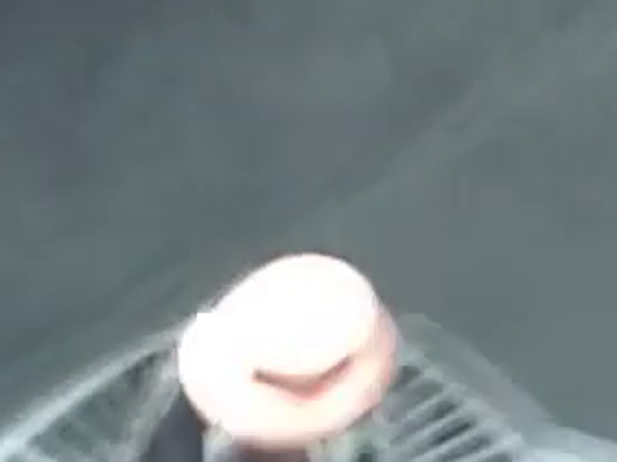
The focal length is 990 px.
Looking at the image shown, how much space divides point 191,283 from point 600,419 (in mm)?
132

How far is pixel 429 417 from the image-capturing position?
109mm

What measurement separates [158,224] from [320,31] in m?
0.106

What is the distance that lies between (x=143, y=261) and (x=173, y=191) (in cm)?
2.8

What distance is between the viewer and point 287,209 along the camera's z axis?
0.328 metres

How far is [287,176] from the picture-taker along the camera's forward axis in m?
0.336

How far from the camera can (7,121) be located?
335 mm

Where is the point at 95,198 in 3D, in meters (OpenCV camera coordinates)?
(-0.070, -0.011, 0.322)

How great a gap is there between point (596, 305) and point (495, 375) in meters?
0.045

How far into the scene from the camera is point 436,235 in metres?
0.329

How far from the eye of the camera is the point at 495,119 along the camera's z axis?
1.181 feet

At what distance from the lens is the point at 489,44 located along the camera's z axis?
1.248 ft

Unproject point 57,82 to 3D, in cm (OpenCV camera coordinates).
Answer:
(-8.8, -5.2, 34.7)

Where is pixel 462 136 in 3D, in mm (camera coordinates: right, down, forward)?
(55, -34, 354)

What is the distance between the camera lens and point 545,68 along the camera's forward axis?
0.377 metres

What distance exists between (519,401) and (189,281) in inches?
4.25

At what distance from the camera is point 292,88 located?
0.357m

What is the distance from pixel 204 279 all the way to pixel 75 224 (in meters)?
0.046
